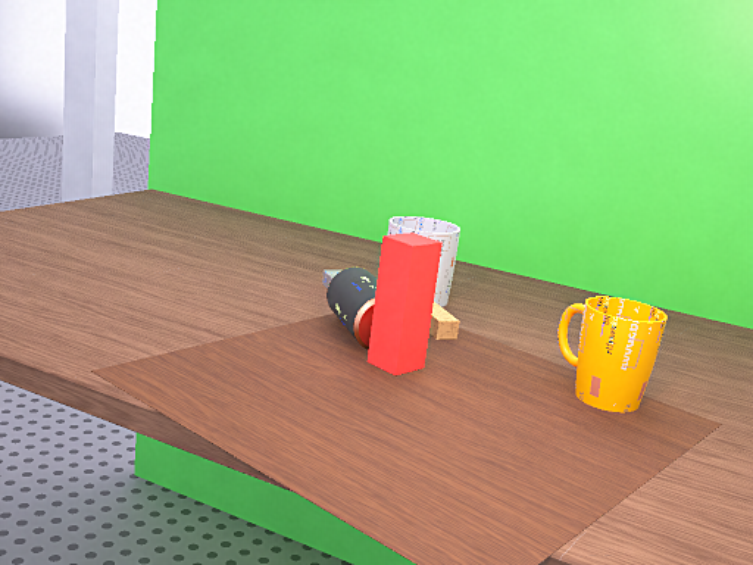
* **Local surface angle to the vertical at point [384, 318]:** 0 degrees
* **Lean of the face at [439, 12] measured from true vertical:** 0 degrees
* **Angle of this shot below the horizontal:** 16 degrees
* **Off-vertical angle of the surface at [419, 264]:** 0 degrees
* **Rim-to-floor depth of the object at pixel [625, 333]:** 96 mm
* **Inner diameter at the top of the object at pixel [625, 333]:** 77 mm
